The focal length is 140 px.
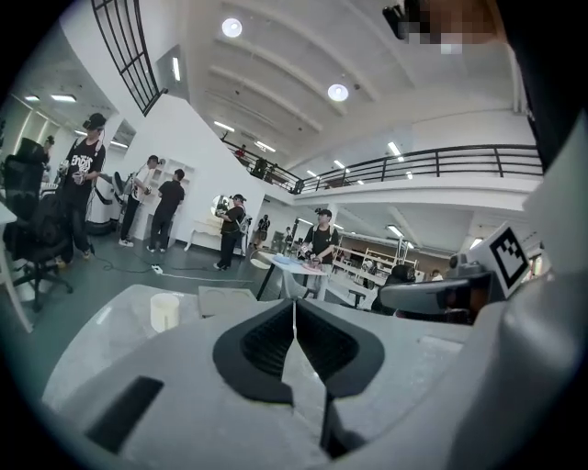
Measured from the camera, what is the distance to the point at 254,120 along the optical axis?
575.5 cm

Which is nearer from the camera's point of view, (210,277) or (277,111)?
(210,277)

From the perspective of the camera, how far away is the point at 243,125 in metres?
6.110

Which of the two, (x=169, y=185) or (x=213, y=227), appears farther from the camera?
(x=213, y=227)

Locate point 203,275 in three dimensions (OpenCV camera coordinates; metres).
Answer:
(-1.588, 0.766, 2.104)

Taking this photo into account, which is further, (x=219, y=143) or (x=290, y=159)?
(x=290, y=159)

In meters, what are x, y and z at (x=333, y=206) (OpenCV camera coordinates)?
(1.189, -0.808, 4.166)

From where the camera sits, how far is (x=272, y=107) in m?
4.868

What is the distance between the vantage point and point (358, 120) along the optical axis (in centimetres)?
403.4

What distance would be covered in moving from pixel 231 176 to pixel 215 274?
250.9 centimetres

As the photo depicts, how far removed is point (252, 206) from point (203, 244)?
1708mm

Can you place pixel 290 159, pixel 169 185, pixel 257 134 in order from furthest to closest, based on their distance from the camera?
pixel 290 159
pixel 257 134
pixel 169 185

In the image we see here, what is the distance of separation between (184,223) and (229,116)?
6.360 meters

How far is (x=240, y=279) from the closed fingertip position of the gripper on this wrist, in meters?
2.788

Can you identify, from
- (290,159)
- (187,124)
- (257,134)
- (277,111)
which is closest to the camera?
(187,124)

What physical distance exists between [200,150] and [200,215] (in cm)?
165.9

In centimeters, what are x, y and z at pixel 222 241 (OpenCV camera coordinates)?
(-148.3, 20.3, 267.1)

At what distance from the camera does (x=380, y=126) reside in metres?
3.339

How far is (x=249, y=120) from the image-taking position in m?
5.771

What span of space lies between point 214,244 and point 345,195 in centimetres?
391.7

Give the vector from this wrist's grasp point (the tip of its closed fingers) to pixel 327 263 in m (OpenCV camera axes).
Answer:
(0.517, 0.457, 2.038)

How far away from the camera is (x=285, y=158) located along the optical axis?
8.499m

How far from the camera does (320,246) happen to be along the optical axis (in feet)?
7.172

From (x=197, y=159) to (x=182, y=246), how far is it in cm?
221.4

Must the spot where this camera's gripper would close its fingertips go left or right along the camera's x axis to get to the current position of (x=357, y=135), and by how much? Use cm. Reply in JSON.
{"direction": "right", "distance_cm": 224.1}

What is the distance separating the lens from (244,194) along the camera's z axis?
12.056 feet

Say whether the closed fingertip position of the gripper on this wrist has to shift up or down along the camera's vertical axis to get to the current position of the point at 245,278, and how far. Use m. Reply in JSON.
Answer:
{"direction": "down", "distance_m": 0.893}
